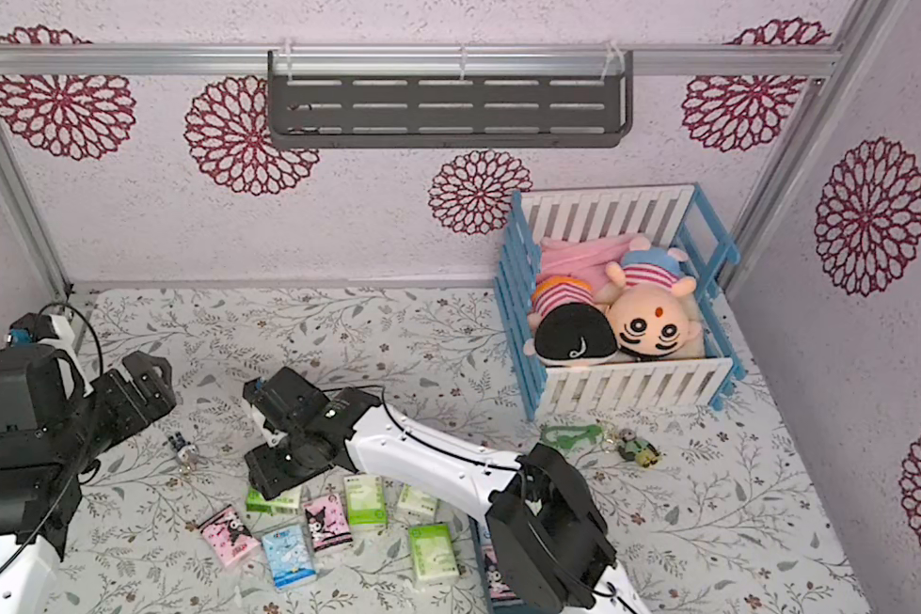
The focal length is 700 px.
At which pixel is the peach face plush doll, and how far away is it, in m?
(652, 315), 1.002 m
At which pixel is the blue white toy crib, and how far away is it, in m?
(681, 215), 1.125 m
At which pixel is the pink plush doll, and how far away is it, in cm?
(573, 271), 114.0 cm
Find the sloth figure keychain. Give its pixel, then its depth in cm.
(632, 447), 101.4 cm
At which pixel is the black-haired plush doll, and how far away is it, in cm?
(571, 330), 101.9 cm
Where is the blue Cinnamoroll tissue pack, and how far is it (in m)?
(289, 556), 0.899 m
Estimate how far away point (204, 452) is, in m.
1.03
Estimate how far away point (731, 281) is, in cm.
125.2
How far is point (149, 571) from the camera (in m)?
0.91
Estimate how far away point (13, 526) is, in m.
0.49
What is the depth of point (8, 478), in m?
0.52
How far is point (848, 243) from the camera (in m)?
0.98
